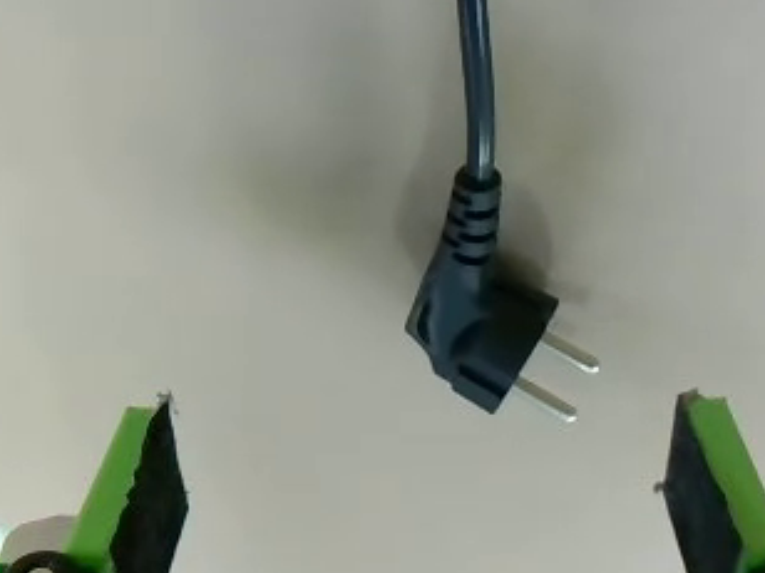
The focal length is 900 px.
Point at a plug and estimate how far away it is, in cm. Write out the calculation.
Position in the image: (480, 318)
Edge pixels: (422, 344), (532, 286)
Size in the image = sqrt((532 - 422)**2 + (344 - 286)**2) = 124 px
True size ~ 3.3 cm
Depth = focal length * true size / size in the image = 900 * 3.3 / 124 = 24.0 cm
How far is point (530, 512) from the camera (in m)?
0.281
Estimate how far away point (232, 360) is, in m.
0.271
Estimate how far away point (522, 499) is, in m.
0.280
